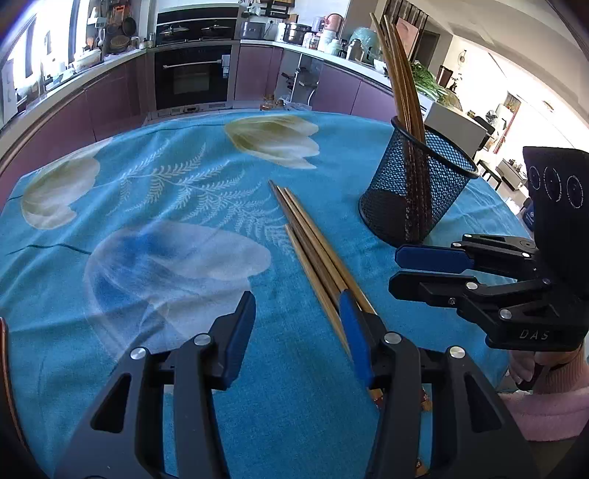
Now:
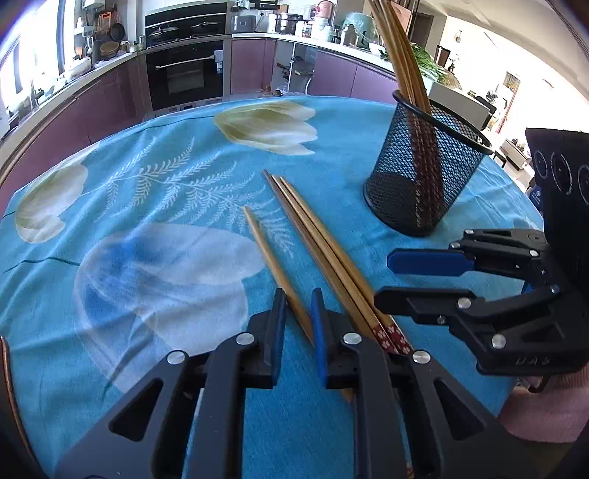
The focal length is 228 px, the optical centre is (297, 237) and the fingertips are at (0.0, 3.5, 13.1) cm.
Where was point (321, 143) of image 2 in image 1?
[323, 158]
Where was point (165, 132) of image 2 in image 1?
[177, 135]
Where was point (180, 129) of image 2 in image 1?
[193, 134]
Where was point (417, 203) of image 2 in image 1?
[406, 219]
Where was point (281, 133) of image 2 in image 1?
[286, 147]
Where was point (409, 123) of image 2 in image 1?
[404, 148]
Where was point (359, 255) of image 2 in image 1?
[352, 262]
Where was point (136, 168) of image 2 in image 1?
[150, 168]
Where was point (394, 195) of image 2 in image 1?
[386, 211]
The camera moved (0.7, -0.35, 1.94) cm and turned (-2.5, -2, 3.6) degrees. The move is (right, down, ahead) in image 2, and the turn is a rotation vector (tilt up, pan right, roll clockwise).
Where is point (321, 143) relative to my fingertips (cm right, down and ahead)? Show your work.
Match in image 1: (323, 158)
Lens distortion: small
With the camera's turn undone = (323, 158) rotated by (2.5, 2, -3.6) degrees = (326, 145)
Shift in x = 326 - 321 = 5 px, too small to triangulate
Depth by eye ≈ 23.9 cm
Right of the camera ≈ 2.8 cm
Down from the camera ≈ -10.6 cm
Offset = (right, down, depth) - fingertips = (2.8, -10.6, 23.9) - (0.0, 3.5, 13.1) = (2.8, -14.1, 10.8) cm
Between the fingers? no
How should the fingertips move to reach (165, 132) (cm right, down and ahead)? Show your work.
Match in image 1: (177, 135)
Lens distortion: too large to triangulate
Depth by eye ≈ 20.3 cm
Right of the camera ≈ -14.8 cm
Down from the camera ≈ -11.9 cm
Offset = (right, down, depth) - fingertips = (-14.8, -11.9, 20.3) - (0.0, 3.5, 13.1) = (-14.8, -15.4, 7.2) cm
Between the fingers? no
